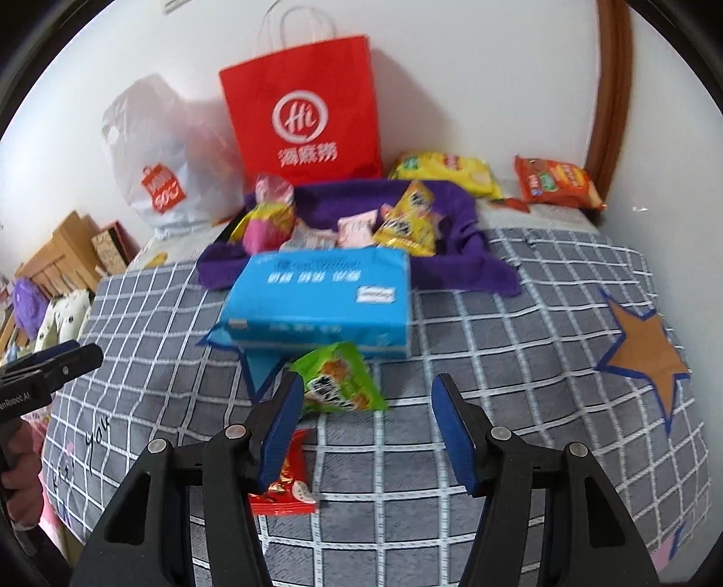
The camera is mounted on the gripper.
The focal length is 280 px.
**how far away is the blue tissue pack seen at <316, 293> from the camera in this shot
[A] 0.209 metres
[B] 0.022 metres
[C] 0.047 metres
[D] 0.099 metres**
A

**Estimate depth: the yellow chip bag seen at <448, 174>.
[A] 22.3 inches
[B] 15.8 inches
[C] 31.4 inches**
B

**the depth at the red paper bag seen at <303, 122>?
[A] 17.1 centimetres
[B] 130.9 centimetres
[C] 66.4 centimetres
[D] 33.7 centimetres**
D

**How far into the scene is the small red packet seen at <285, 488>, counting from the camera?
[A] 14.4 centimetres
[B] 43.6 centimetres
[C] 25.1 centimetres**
A

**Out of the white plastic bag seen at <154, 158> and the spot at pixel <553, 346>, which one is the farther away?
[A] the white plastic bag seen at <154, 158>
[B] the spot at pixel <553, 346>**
A

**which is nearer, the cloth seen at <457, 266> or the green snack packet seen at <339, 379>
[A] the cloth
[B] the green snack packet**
B

